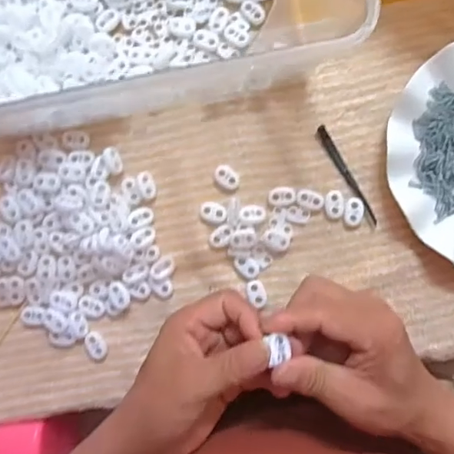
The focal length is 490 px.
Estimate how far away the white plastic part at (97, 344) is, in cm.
39.0
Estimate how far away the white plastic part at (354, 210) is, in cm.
39.1
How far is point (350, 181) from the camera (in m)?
0.39
